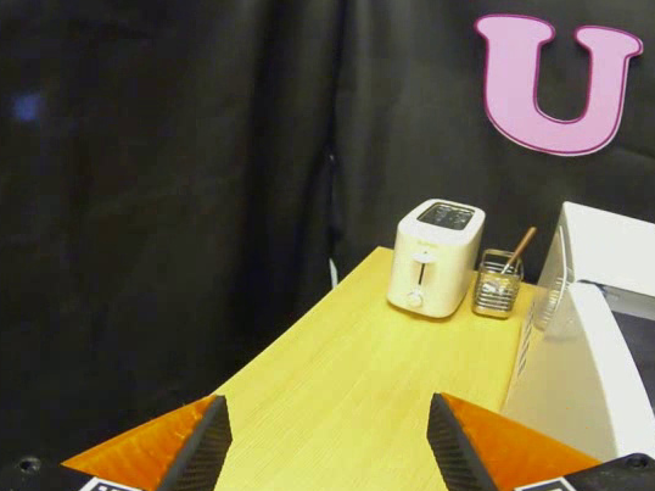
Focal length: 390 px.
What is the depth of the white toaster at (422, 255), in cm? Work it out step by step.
True size: about 12.6 cm
Endpoints: (395, 249), (472, 266)
Size in the image = sqrt((472 - 395)^2 + (266 - 249)^2) = 79 px
Distance = focal length * true size / size in the image = 390 * 12.6 / 79 = 62.2 cm
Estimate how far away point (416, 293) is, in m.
0.593
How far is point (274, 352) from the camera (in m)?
0.511
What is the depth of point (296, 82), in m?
0.710
